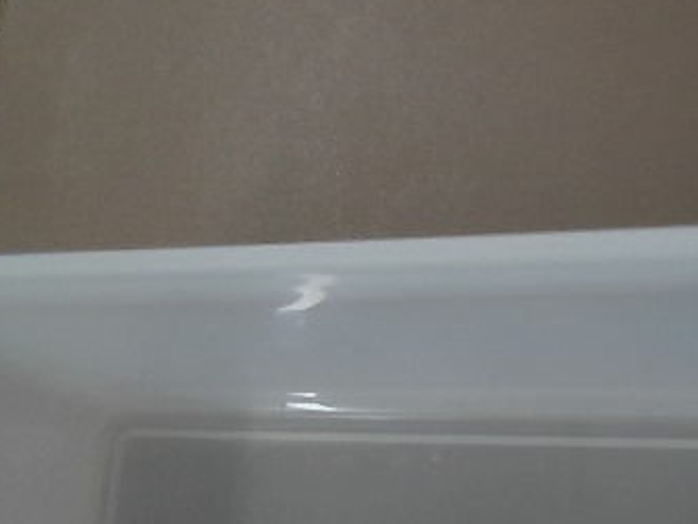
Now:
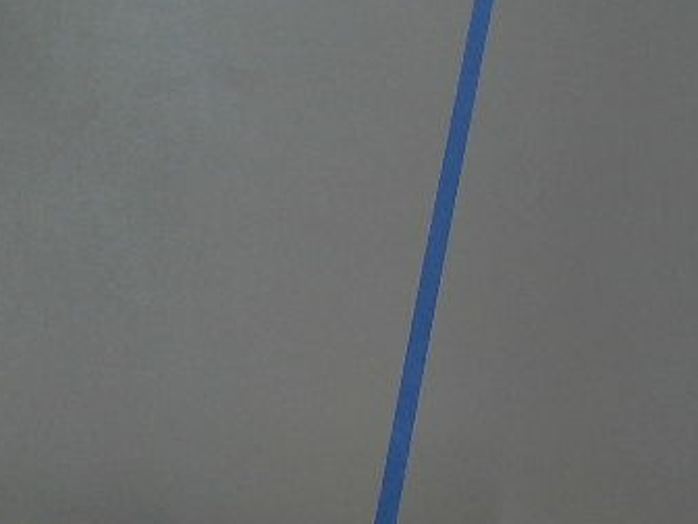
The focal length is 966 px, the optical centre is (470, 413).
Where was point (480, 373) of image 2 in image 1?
out of view
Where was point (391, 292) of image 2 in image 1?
out of view
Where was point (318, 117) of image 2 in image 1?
out of view
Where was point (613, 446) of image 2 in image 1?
out of view
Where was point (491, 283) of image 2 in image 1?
out of view
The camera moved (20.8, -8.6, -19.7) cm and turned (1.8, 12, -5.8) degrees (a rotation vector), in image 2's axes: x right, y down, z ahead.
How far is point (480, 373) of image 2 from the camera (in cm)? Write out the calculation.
In image 1: out of view, so can't triangulate
Estimated depth ≈ 46.1 cm
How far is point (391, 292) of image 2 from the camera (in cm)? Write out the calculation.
In image 1: out of view, so can't triangulate
Estimated depth ≈ 47.2 cm
